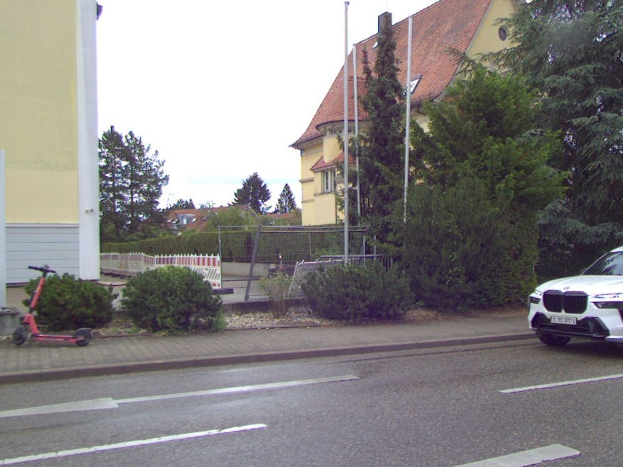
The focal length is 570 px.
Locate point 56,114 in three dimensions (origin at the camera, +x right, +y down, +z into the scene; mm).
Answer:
(-9288, -4149, 20823)

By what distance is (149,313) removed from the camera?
10.1m

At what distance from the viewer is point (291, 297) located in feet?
41.0

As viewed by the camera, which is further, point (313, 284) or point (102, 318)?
point (313, 284)

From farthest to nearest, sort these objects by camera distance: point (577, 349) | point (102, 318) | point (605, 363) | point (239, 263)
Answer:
point (239, 263) → point (102, 318) → point (577, 349) → point (605, 363)

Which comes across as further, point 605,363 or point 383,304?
point 383,304

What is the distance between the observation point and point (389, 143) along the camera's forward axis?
1632 centimetres

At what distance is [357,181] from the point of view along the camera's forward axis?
1648cm

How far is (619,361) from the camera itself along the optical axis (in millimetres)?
8516

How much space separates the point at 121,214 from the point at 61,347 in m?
51.3

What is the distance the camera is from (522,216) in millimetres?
14153

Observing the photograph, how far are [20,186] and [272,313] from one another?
1284cm

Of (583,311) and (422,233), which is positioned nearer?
(583,311)

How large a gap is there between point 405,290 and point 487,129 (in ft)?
15.9

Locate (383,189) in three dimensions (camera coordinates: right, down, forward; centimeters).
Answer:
(207, -121, 1654)

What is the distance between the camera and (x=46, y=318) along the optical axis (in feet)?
31.0

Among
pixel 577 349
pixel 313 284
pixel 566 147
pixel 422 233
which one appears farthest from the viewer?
pixel 566 147

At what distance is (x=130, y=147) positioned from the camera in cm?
6326

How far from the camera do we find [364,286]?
12006 mm

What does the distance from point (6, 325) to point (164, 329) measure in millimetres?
2534

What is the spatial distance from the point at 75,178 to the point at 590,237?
18.4 metres

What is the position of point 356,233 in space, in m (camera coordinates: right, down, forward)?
(1.26, 0.00, 16.15)

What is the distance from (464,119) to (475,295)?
4.09 meters
